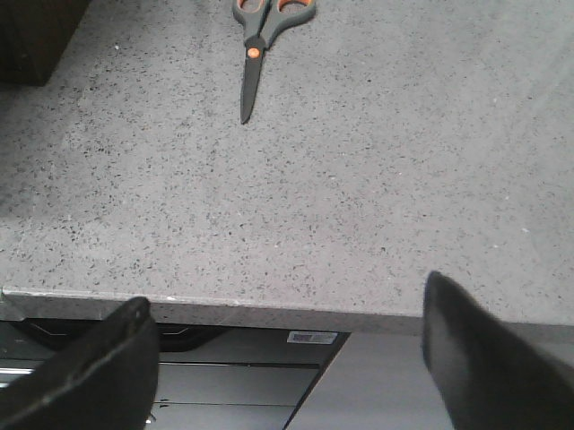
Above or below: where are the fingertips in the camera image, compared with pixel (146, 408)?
above

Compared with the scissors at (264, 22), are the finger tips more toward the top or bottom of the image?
bottom

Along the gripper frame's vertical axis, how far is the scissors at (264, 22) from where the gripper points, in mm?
up by 85

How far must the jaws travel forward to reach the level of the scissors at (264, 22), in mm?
357

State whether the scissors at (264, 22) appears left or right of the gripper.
left

